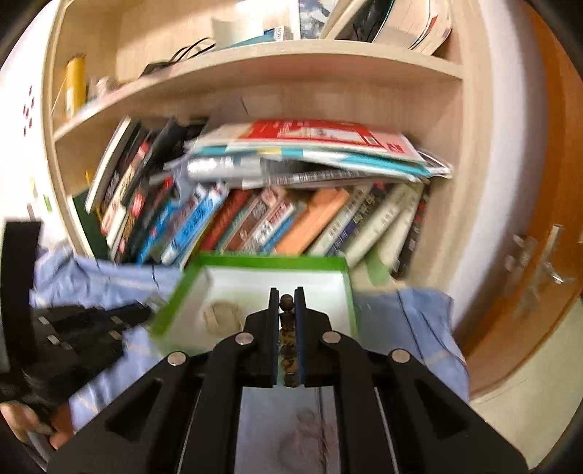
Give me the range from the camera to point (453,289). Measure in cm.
Roughly 29.0 cm from the viewpoint.
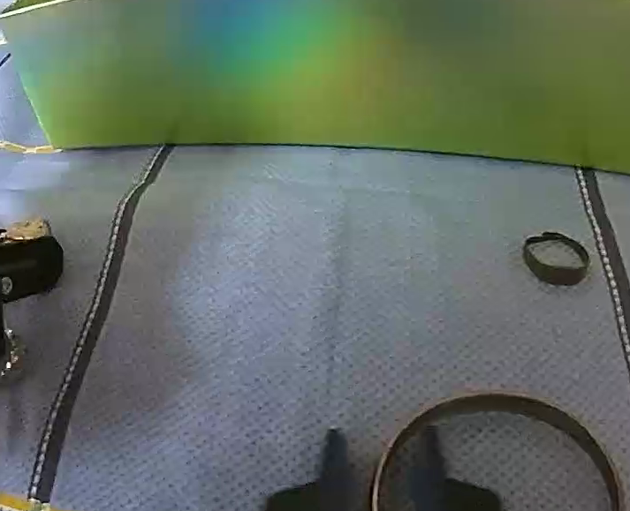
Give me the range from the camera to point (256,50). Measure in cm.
Roughly 17.7 cm from the viewpoint.
